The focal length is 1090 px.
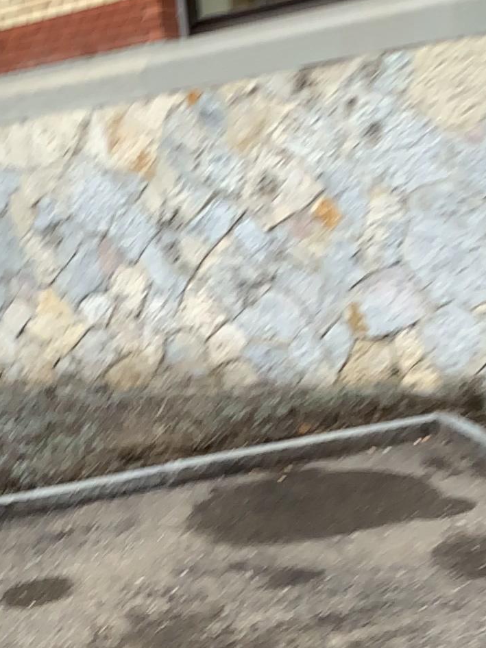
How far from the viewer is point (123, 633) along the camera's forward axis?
3.36 meters

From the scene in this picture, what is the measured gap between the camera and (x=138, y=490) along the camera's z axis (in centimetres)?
476

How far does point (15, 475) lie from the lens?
4.89 metres

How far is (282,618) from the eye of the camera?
10.8 feet

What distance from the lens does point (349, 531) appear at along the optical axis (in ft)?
13.0

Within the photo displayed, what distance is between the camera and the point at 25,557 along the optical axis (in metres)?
4.17
